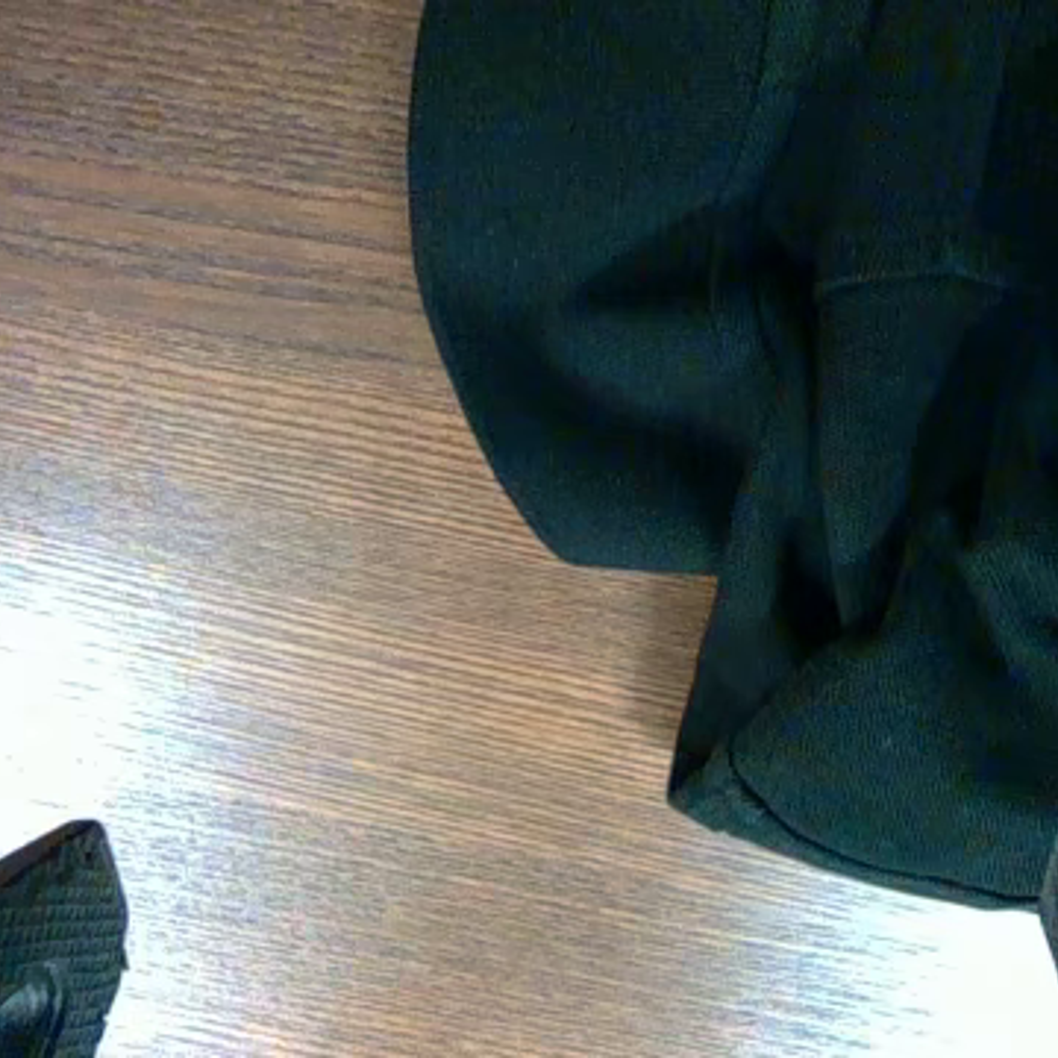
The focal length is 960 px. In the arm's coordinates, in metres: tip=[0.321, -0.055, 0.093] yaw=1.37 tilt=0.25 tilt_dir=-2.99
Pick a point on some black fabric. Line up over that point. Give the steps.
Black fabric: pixel (977, 310)
Going straight down, the gripper lands at: (630, 585)
Gap right in the picture ≈ 0.055 m
Gap up in the picture ≈ 0.055 m
Picture right, in the arm's axes = (cos(yaw), sin(yaw)) = (cos(1.37), sin(1.37)) = (0.199, 0.980)
Picture up, in the arm's axes = (-sin(yaw), cos(yaw)) = (-0.980, 0.199)
Move = gap right × picture right + gap up × picture up = 0.055 × (0.199, 0.980) + 0.055 × (-0.980, 0.199) = (-0.043, 0.065) m
Target = tip + move = (0.321, -0.055) + (-0.043, 0.065) = (0.278, 0.010) m
Length of the move = √((-0.043)² + 0.065²) = 0.078 m
Lined up already (within 0.02 m)? 0.078 ≥ 0.02, so no
